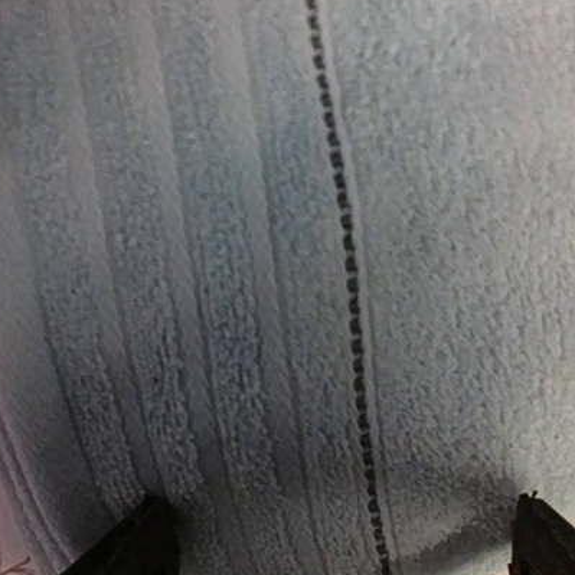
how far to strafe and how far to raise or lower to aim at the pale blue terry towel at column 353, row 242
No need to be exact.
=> 0 cm right, 5 cm up
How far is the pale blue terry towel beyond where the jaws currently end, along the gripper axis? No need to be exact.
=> 3 cm
